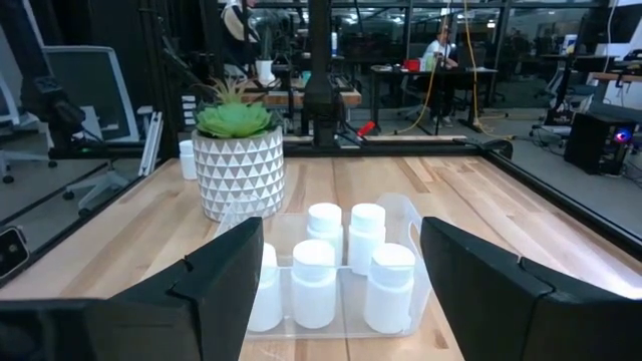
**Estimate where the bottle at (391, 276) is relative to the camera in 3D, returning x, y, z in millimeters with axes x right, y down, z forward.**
(55, 72, 248)

